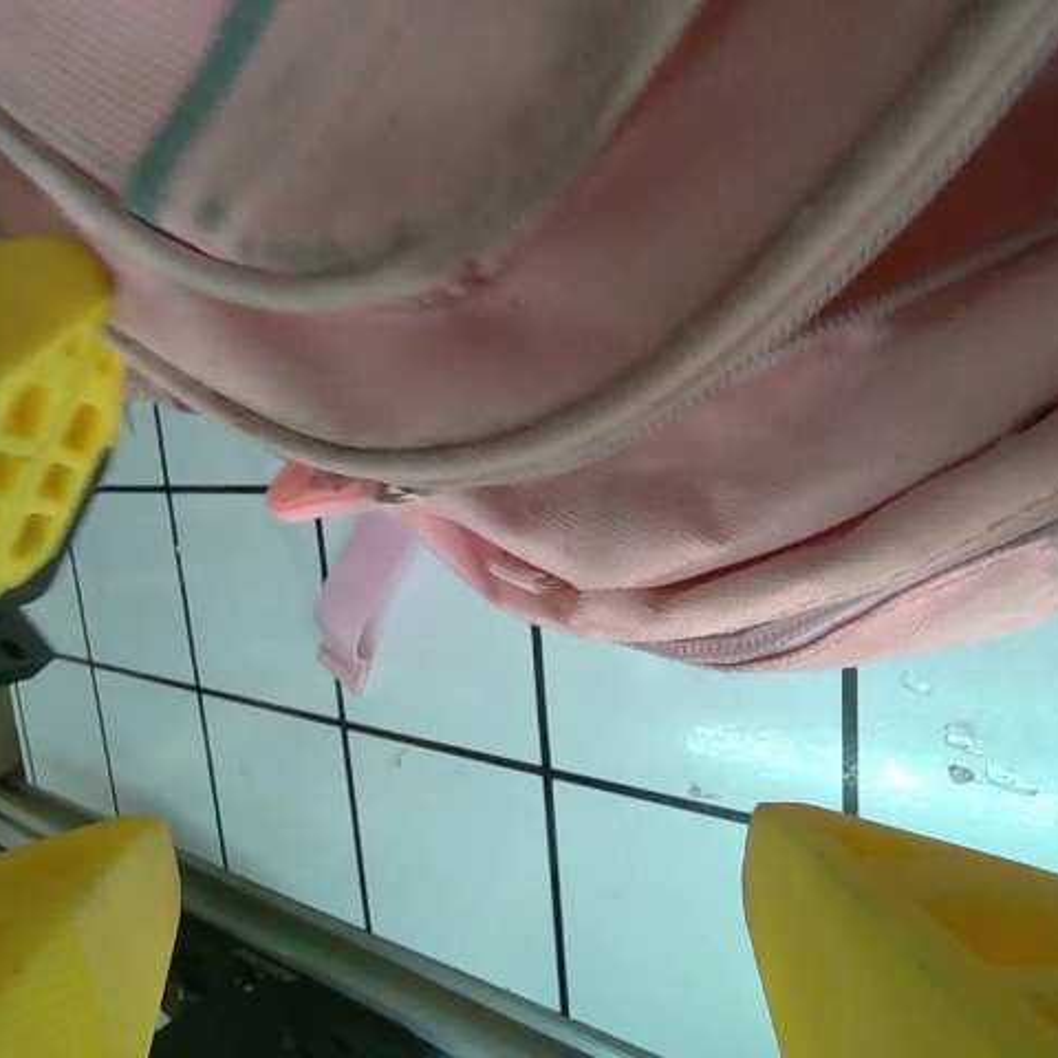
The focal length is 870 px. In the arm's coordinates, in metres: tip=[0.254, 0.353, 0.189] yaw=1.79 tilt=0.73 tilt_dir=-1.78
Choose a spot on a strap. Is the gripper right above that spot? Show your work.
Strap: pixel (364, 574)
Where the gripper would land: (876, 566)
Offset right in the image: about -0.183 m
Offset up in the image: about -0.024 m
Image right, in the arm's axes = (cos(yaw), sin(yaw)) = (cos(1.79), sin(1.79)) = (-0.217, 0.976)
Image up, in the arm's axes = (-sin(yaw), cos(yaw)) = (-0.976, -0.217)
Move = offset right * image right + offset up * image up = -0.183 * (-0.217, 0.976) + (-0.024) * (-0.976, -0.217) = (0.063, -0.173) m
Target = tip + move = (0.254, 0.353) + (0.063, -0.173) = (0.317, 0.180) m
Length of the move = sqrt(0.063^2 + (-0.173)^2) = 0.184 m
Lined up (within 0.02 m)? 0.184 >= 0.02, so no
